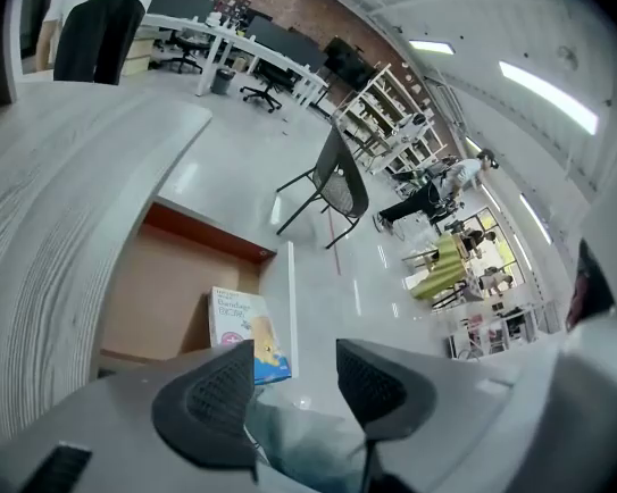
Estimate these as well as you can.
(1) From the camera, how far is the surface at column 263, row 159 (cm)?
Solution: Approx. 143.8 cm
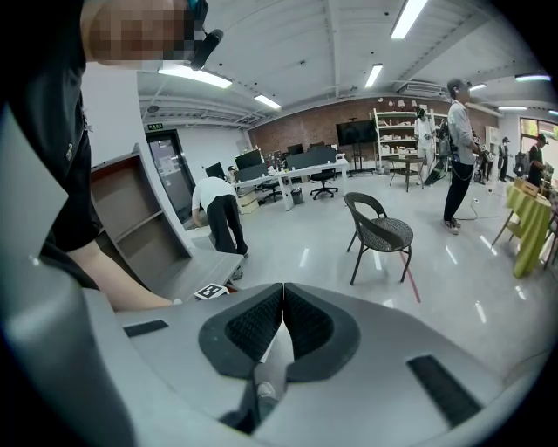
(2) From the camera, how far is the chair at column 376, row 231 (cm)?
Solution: Approx. 66.9 cm
